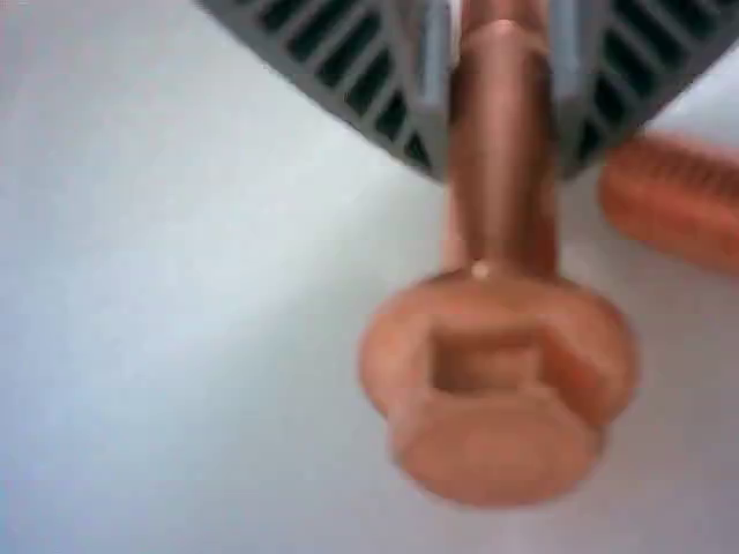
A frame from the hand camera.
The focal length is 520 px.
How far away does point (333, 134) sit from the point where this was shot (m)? About 0.123 m.
